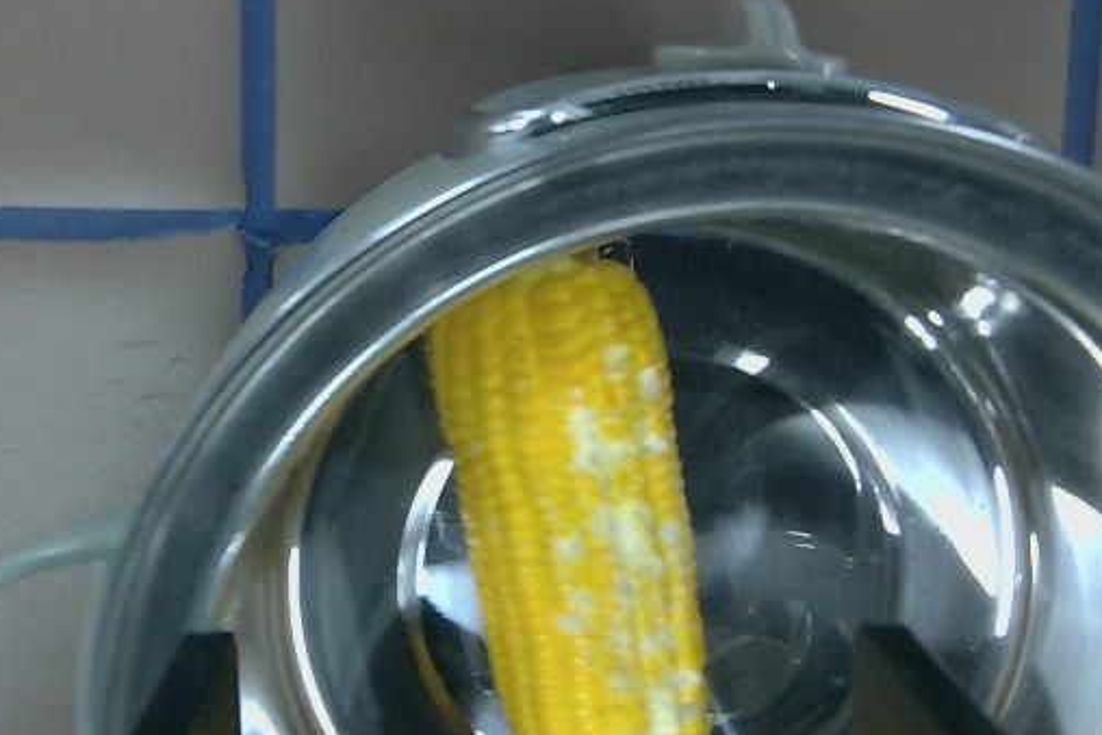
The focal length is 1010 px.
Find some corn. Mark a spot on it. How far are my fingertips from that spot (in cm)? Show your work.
Where the fingertips would meet: pixel (537, 652), depth ≈ 16.0 cm
Corn: pixel (552, 380), depth ≈ 20.3 cm
Ahead = object depth − fingertip depth = 20.3 − 16.0 = 4.3 cm
Right of the fingertips ≈ 0.6 cm
Down from the fingertips ≈ -4.0 cm
Distance = √(ahead² + right² + down²) = √(4.3² + 0.6² + (-4.0)²) = 5.9 cm
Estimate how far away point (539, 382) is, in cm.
20.3
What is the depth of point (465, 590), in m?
0.263
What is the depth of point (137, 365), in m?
0.296
